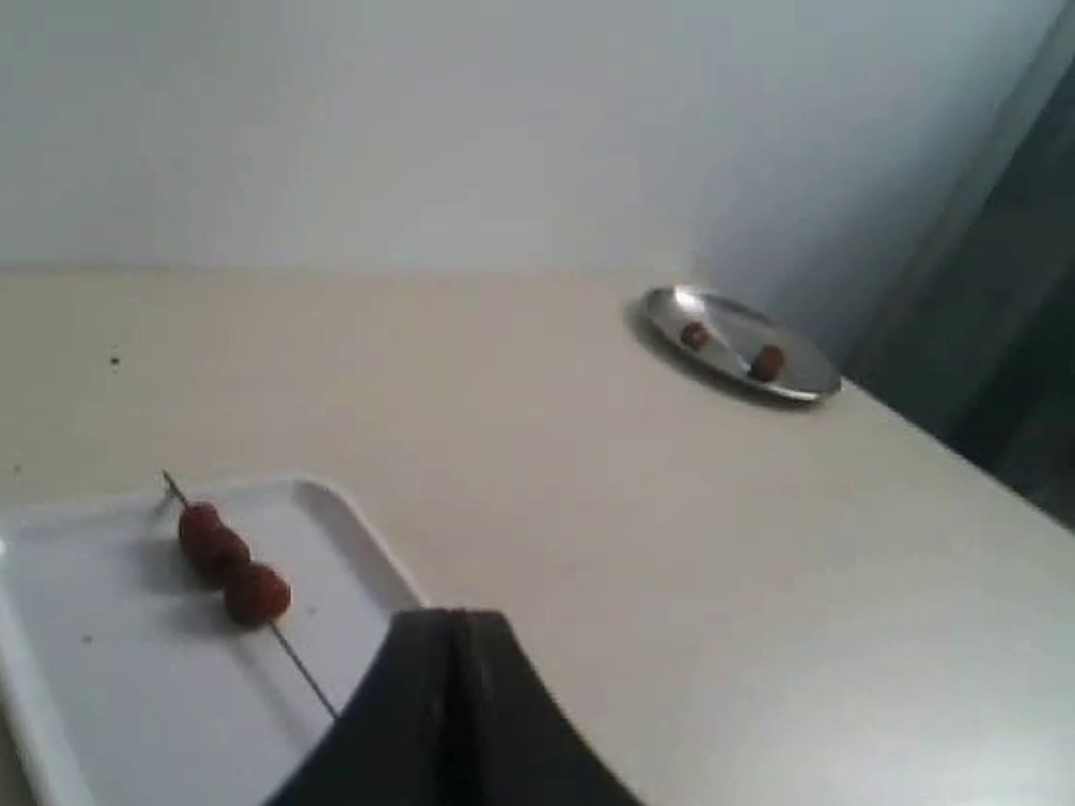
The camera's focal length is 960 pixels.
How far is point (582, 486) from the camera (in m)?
0.619
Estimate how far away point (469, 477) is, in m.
0.586
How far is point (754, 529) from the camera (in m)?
0.639
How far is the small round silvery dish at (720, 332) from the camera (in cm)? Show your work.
True span ≈ 19.7 cm
Opposite edges: (647, 296), (835, 391)
Span in the image = √((835 - 647)² + (391 - 296)²) = 211 px
Distance from the camera = focal length · true span / span in the image = 960 · 19.7 / 211 = 89.6 cm
